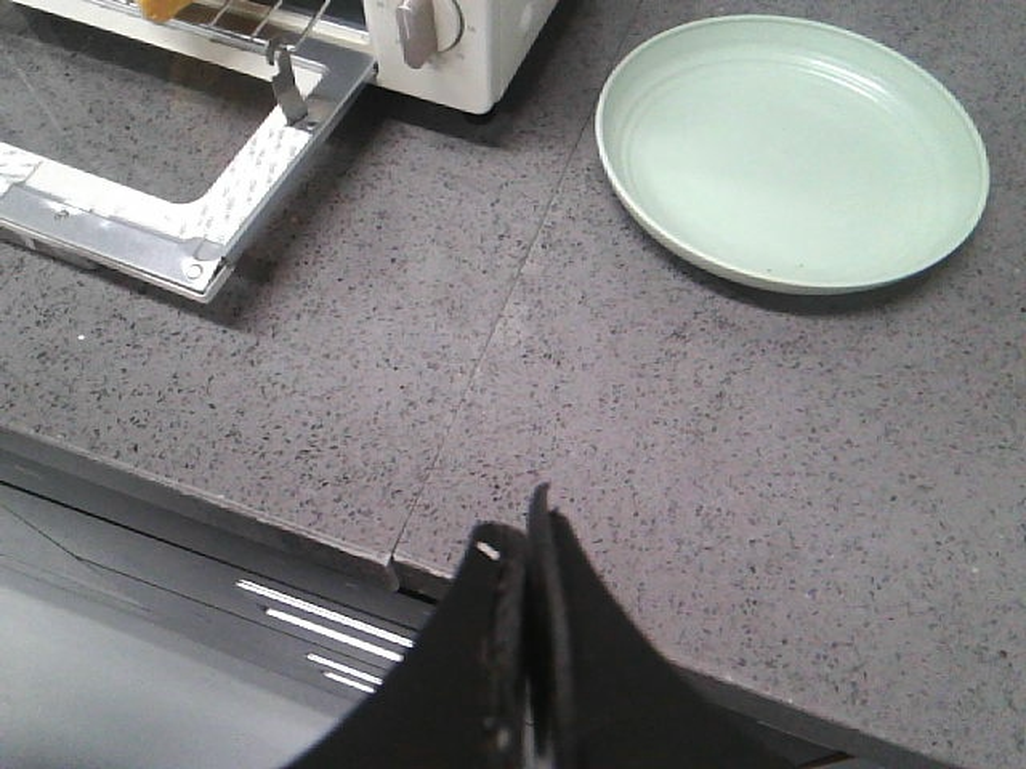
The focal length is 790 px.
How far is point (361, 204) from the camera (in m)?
0.413
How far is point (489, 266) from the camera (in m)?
0.393
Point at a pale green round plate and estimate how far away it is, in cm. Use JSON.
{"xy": [786, 151], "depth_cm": 43.3}
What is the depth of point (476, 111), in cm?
40.9
